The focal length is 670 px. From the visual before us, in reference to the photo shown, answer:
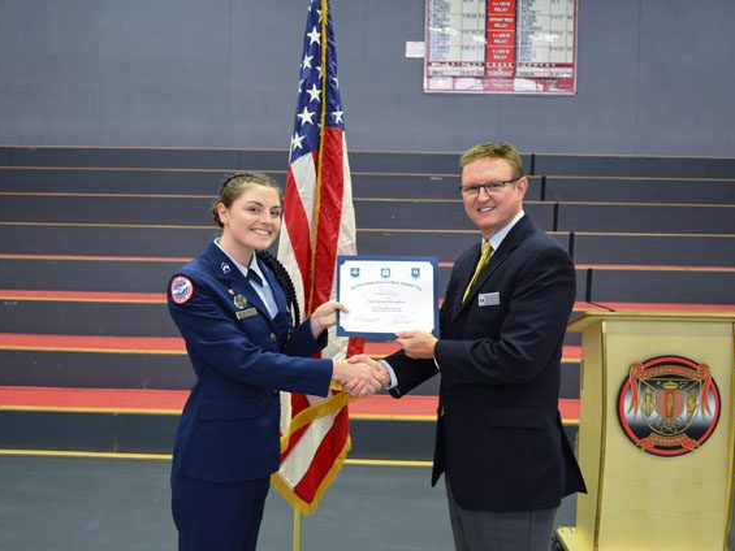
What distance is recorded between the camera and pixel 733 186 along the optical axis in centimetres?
562

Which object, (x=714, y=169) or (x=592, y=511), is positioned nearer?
(x=592, y=511)

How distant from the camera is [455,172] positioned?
20.1 ft

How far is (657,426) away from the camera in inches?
86.1

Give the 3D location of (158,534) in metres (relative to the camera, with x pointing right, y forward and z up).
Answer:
(-0.78, 2.50, -0.97)

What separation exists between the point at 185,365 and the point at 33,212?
7.78ft

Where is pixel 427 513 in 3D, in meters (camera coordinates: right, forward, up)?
(0.24, 2.72, -0.96)

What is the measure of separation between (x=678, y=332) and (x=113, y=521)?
2.15m

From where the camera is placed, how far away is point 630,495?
220 cm

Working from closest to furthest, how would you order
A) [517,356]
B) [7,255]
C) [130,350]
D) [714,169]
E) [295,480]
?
[517,356] → [295,480] → [130,350] → [7,255] → [714,169]

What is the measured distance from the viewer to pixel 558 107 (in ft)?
21.6

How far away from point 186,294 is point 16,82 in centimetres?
623

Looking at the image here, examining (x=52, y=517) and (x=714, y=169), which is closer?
(x=52, y=517)

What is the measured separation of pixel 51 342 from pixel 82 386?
1.22 ft

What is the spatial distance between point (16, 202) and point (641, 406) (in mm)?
4798

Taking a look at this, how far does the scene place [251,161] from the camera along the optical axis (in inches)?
235

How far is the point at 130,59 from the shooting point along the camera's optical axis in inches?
256

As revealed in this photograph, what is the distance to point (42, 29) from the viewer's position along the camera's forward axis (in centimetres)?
647

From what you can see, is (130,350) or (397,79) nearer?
(130,350)

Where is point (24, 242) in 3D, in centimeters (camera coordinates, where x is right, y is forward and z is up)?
(-248, 480, 24)

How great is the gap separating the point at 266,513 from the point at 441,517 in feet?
2.32

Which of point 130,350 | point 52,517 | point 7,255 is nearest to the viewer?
point 52,517

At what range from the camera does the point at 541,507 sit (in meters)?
1.46
